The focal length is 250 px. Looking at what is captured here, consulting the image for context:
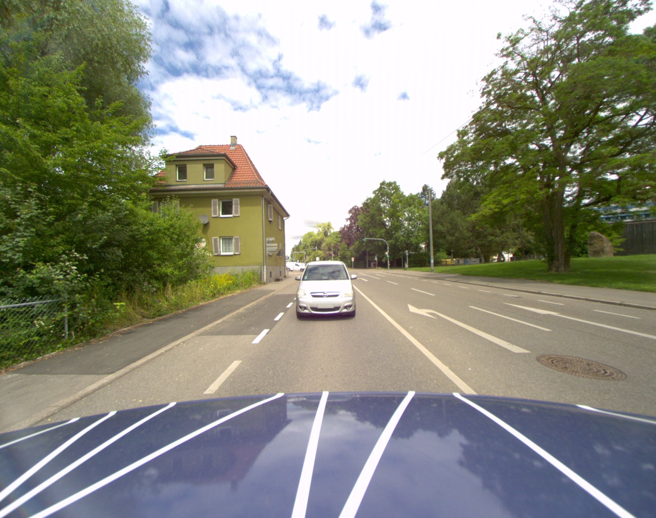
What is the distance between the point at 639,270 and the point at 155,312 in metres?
27.0

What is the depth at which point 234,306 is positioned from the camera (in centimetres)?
998

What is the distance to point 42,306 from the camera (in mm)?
4446

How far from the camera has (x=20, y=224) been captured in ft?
13.4

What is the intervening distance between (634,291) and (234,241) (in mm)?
20943

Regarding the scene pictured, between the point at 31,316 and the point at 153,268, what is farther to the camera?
the point at 153,268

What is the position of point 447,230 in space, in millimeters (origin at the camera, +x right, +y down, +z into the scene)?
(20333, -4907, 43686)

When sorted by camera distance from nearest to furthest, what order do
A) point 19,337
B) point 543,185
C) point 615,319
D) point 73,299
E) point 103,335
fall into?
1. point 19,337
2. point 73,299
3. point 103,335
4. point 615,319
5. point 543,185

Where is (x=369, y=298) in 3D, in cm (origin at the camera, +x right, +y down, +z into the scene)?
(187, 178, 1137)

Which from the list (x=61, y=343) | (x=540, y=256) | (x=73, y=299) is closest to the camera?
(x=61, y=343)

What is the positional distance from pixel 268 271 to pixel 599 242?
3360 centimetres

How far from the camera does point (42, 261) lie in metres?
4.54

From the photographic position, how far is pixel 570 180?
14067 millimetres

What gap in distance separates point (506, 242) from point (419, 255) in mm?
16813

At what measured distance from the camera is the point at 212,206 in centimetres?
1841

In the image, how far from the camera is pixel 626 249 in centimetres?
3182

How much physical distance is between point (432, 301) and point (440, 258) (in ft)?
182

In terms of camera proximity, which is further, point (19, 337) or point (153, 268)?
point (153, 268)

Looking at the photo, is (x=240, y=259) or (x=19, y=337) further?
(x=240, y=259)

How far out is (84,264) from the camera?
5315 millimetres

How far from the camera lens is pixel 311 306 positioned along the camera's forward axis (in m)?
6.46

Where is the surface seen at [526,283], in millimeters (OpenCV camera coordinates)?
(12101, 1473, 15578)

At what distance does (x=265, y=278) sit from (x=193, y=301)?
8727mm
